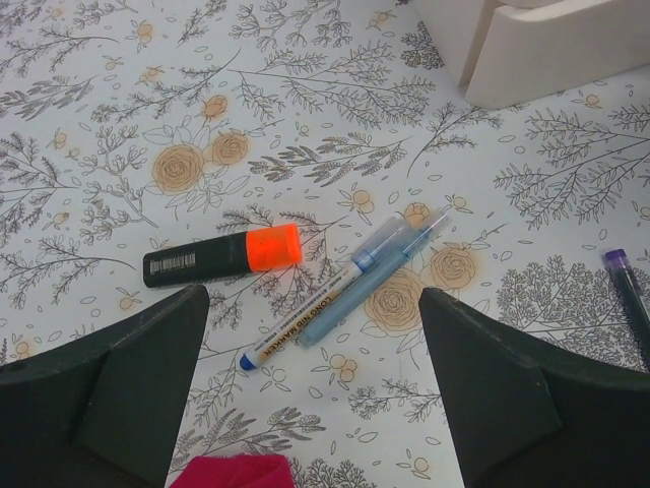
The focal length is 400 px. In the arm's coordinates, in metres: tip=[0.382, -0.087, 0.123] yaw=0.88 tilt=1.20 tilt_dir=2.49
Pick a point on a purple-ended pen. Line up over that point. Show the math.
Purple-ended pen: at (622, 273)
Where the gripper would land: (331, 328)
Gap right in the image: about 0.169 m
Gap up in the image: about 0.028 m
Image right, in the arm's axes = (cos(yaw), sin(yaw)) = (cos(0.88), sin(0.88)) = (0.637, 0.771)
Image up, in the arm's axes = (-sin(yaw), cos(yaw)) = (-0.771, 0.637)
Move = gap right * image right + gap up * image up = 0.169 * (0.637, 0.771) + 0.028 * (-0.771, 0.637) = (0.086, 0.148) m
Goal = tip + move = (0.382, -0.087) + (0.086, 0.148) = (0.468, 0.061) m
Length of the move = sqrt(0.086^2 + 0.148^2) = 0.171 m
Lined up before the move (within 0.02 m)? 0.171 >= 0.02, so no
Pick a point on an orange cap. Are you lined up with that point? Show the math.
Orange cap: at (274, 246)
Where the gripper would land: (331, 328)
Gap right in the image: about -0.034 m
Gap up in the image: about 0.049 m
Image right, in the arm's axes = (cos(yaw), sin(yaw)) = (cos(0.88), sin(0.88)) = (0.637, 0.771)
Image up, in the arm's axes = (-sin(yaw), cos(yaw)) = (-0.771, 0.637)
Move = gap right * image right + gap up * image up = -0.034 * (0.637, 0.771) + 0.049 * (-0.771, 0.637) = (-0.059, 0.005) m
Goal = tip + move = (0.382, -0.087) + (-0.059, 0.005) = (0.323, -0.082) m
Length of the move = sqrt((-0.059)^2 + 0.005^2) = 0.059 m
Lined up (within 0.02 m)? 0.059 >= 0.02, so no
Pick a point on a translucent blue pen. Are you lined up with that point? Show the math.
Translucent blue pen: at (409, 243)
Where the gripper would land: (331, 328)
Gap right in the image: about 0.049 m
Gap up in the image: about 0.051 m
Image right, in the arm's axes = (cos(yaw), sin(yaw)) = (cos(0.88), sin(0.88)) = (0.637, 0.771)
Image up, in the arm's axes = (-sin(yaw), cos(yaw)) = (-0.771, 0.637)
Move = gap right * image right + gap up * image up = 0.049 * (0.637, 0.771) + 0.051 * (-0.771, 0.637) = (-0.008, 0.070) m
Goal = tip + move = (0.382, -0.087) + (-0.008, 0.070) = (0.374, -0.017) m
Length of the move = sqrt((-0.008)^2 + 0.070^2) = 0.070 m
Lined up (within 0.02 m)? 0.070 >= 0.02, so no
